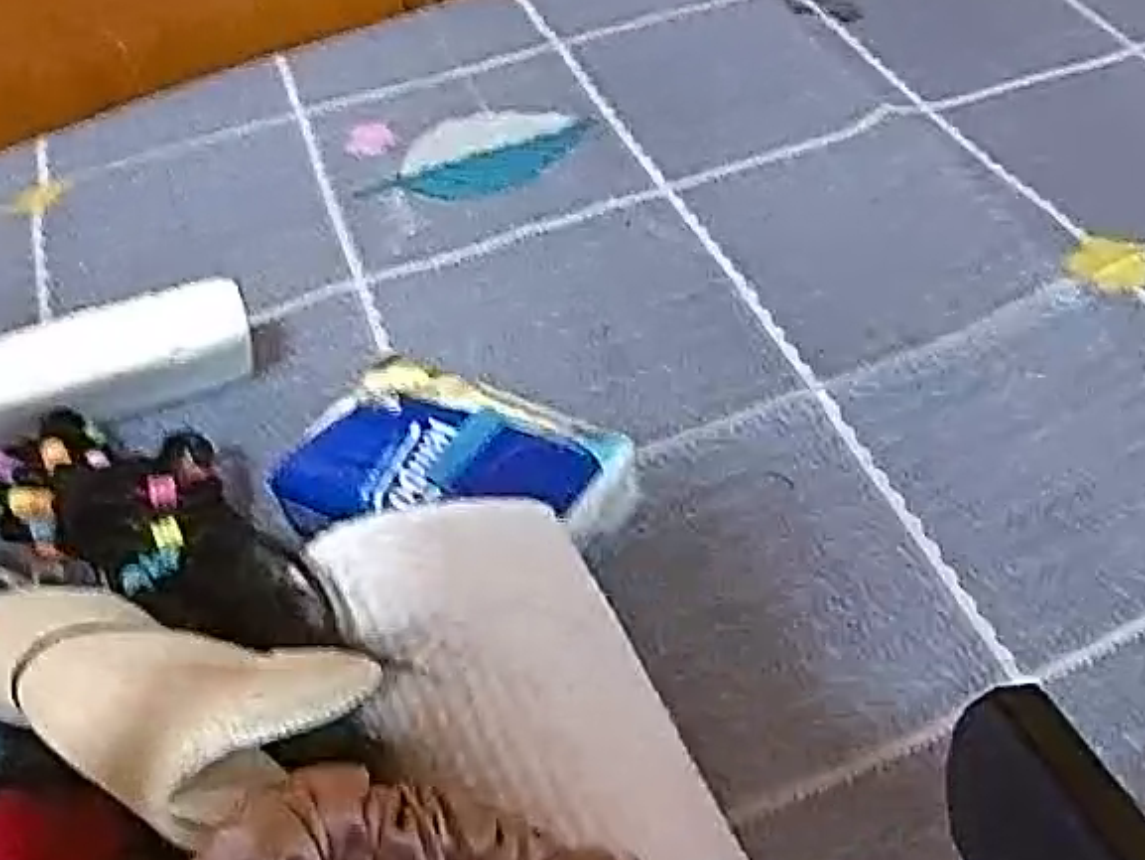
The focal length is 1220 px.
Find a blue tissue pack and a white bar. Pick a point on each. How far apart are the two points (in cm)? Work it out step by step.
Blue tissue pack: at (459, 465), depth ≈ 28.4 cm
White bar: at (72, 360), depth ≈ 30.5 cm
Offset across the image ≈ 10.3 cm
Depth offset = 30.5 − 28.4 = 2.1 cm
Distance = √(offset across the image² + depth offset²) = √(10.3² + 2.1²) = 10.5 cm
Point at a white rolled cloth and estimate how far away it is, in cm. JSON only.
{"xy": [538, 694], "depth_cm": 21.4}
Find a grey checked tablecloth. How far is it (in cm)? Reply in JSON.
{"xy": [1074, 376], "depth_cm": 30.1}
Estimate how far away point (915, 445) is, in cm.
29.7
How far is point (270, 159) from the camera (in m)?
0.447
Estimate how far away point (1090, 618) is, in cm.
24.6
